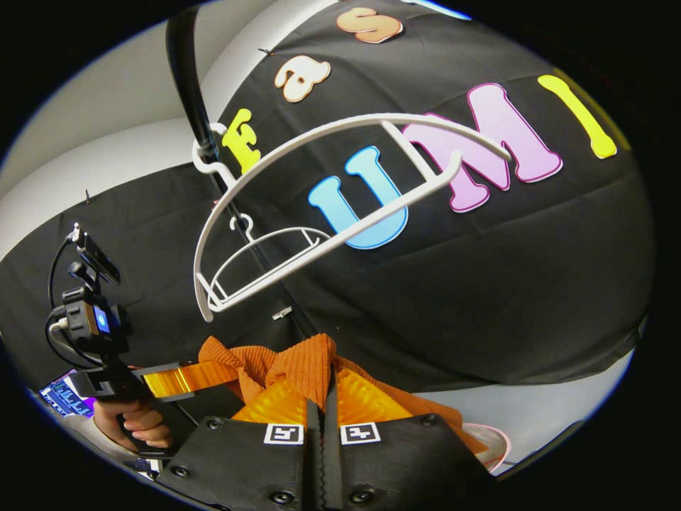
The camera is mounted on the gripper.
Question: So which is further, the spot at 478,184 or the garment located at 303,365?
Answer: The spot at 478,184

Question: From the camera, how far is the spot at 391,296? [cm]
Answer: 79.6 centimeters

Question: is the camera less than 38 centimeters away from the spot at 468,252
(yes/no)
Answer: No

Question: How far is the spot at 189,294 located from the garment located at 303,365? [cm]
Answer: 102.4 centimeters

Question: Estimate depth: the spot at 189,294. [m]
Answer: 0.875 meters

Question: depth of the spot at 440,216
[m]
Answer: 0.582 meters

